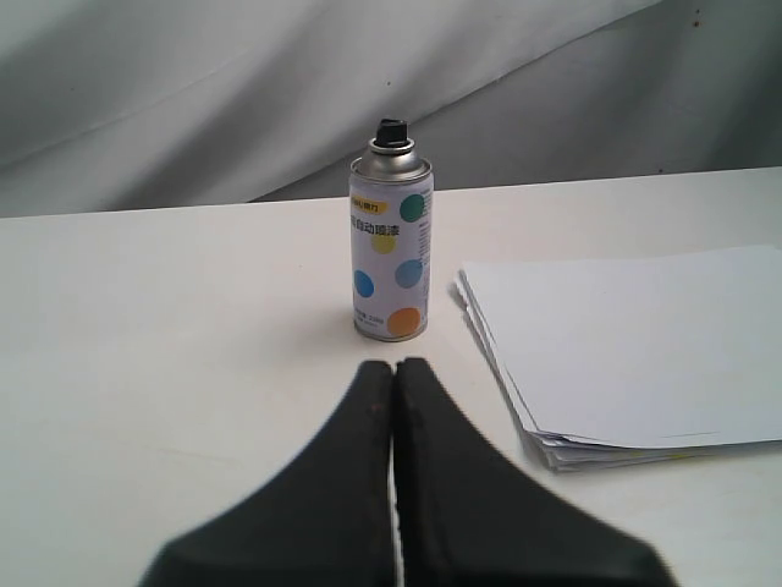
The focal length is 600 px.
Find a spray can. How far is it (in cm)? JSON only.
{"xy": [392, 182], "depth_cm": 40.4}
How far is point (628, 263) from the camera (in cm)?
55.9
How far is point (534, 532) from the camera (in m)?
0.06
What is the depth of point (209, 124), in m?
0.87
